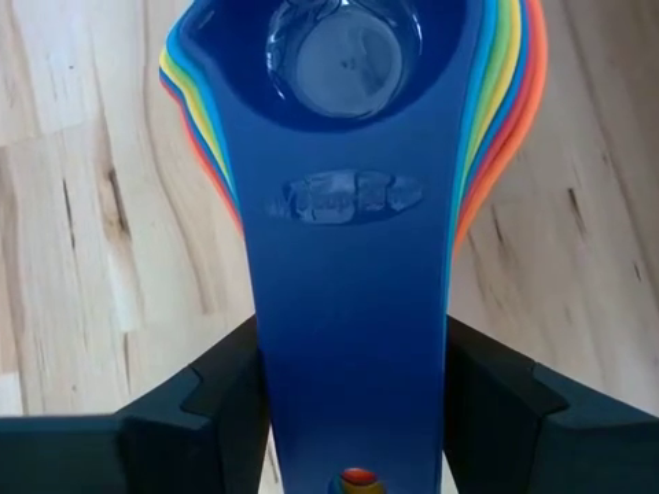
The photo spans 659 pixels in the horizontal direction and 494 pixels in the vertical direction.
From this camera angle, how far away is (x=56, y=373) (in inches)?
6.41

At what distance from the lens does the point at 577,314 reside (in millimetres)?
149

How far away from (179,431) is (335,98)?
53 millimetres

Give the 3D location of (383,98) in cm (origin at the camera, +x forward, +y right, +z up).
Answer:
(6.9, 0.8, 2.3)

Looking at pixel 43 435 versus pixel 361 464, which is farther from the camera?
pixel 361 464

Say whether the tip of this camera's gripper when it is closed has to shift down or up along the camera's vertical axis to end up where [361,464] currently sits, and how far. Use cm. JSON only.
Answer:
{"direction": "down", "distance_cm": 2.2}

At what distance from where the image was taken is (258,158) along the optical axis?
2.72 inches

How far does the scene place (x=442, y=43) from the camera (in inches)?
2.62

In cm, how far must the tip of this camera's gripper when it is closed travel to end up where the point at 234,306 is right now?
6.4

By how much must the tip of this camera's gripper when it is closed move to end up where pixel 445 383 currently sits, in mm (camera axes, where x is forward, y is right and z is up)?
(-22, 19, -7)

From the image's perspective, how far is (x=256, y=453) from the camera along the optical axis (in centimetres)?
8.1

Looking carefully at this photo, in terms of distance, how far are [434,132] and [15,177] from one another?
18.4cm

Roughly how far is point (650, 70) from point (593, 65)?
0.71 inches

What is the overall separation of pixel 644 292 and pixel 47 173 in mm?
224

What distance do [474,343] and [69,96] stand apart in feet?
0.608

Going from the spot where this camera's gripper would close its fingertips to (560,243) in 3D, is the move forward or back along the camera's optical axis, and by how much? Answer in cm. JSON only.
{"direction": "forward", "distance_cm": 4.3}

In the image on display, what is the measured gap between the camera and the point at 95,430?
0.111ft

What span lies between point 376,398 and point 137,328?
11.5 cm

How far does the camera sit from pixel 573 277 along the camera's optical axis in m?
0.151

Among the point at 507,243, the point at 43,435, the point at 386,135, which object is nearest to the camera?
the point at 43,435

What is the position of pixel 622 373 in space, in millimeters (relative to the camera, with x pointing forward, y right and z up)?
(145, 93, -40)

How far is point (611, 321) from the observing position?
0.148 m

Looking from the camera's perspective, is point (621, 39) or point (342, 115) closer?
point (342, 115)

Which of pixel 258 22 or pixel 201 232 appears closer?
pixel 258 22

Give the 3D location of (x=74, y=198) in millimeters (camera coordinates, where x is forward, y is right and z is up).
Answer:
(173, -103, 20)

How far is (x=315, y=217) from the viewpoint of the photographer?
70 mm

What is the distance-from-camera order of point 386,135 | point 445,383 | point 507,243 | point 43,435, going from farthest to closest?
point 507,243
point 445,383
point 386,135
point 43,435
